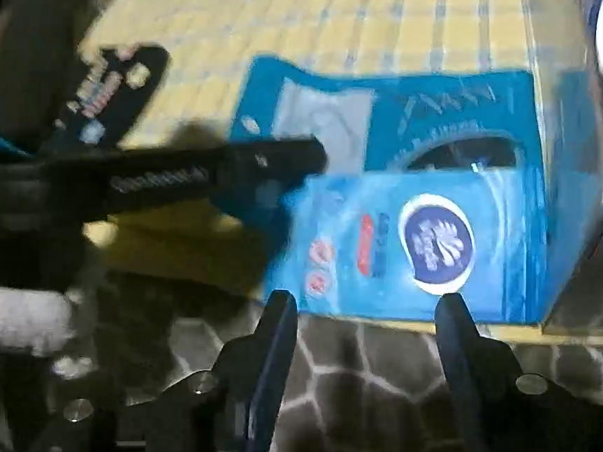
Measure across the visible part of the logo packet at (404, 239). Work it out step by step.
Actual size ≈ 6.4 cm
Edges: (403, 319), (406, 173)
Apparent size = √((406 - 403)² + (319 - 173)²) = 146 px
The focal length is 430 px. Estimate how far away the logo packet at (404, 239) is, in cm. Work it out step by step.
Depth = focal length · actual size / apparent size = 430 · 6.4 / 146 = 18.8 cm
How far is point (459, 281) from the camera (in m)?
0.172
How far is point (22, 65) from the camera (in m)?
0.096
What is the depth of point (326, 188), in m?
0.203
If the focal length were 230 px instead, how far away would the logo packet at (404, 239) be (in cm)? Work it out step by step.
Depth = focal length · actual size / apparent size = 230 · 6.4 / 146 = 10.1 cm
